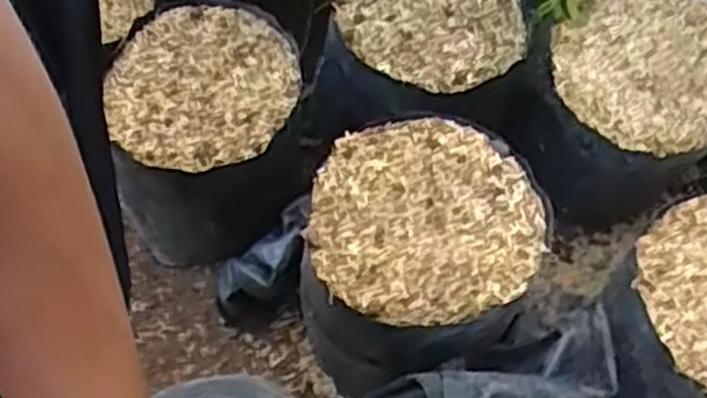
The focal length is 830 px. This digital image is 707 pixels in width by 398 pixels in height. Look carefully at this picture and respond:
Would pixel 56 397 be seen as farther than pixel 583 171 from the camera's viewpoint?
No

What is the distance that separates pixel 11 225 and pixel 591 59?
536 millimetres

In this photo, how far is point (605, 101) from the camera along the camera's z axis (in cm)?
67.7

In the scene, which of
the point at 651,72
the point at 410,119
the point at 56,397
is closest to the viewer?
the point at 56,397

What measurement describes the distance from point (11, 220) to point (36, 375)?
0.198ft

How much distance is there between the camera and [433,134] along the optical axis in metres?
0.613

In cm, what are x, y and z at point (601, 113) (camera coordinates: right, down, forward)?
(18.7, -6.6, 67.4)

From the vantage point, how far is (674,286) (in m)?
0.587

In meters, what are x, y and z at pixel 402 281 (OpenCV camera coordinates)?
(0.030, 0.052, 0.542)

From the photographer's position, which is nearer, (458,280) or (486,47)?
(458,280)

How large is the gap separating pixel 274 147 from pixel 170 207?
10.5 centimetres

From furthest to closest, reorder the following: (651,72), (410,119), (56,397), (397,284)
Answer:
1. (651,72)
2. (410,119)
3. (397,284)
4. (56,397)

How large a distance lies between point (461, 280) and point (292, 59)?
22.5cm

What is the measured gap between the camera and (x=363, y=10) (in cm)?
66.8

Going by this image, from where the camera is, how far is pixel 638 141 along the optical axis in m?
0.674

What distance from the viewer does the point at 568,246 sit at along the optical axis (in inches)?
31.43

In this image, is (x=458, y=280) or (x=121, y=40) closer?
(x=458, y=280)

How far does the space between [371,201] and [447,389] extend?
0.446 ft

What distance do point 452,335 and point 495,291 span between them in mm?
41

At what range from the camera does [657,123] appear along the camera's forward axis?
679mm

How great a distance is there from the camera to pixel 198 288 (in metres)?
0.715

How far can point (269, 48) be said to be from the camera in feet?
2.157

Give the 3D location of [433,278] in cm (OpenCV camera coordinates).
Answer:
(4.9, 5.0, 54.4)
